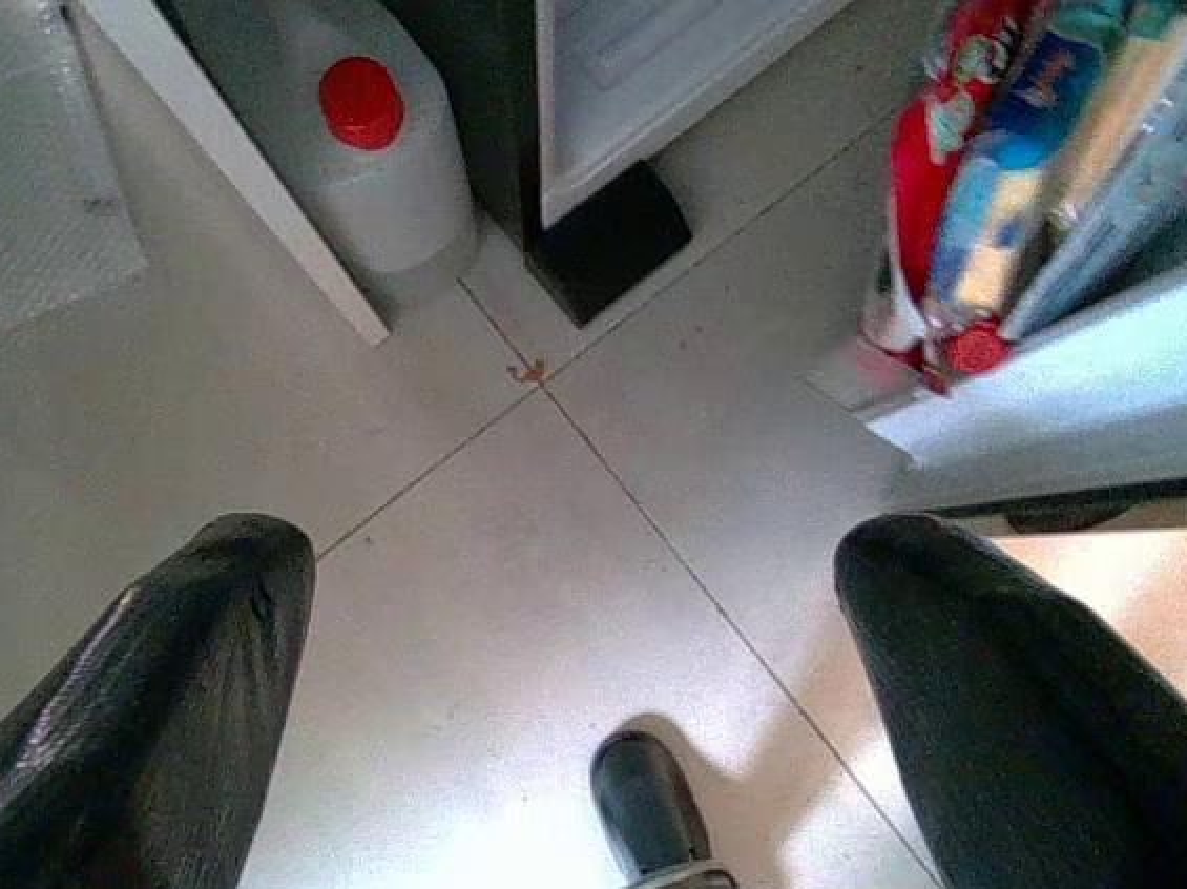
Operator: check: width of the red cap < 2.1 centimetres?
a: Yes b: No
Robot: b
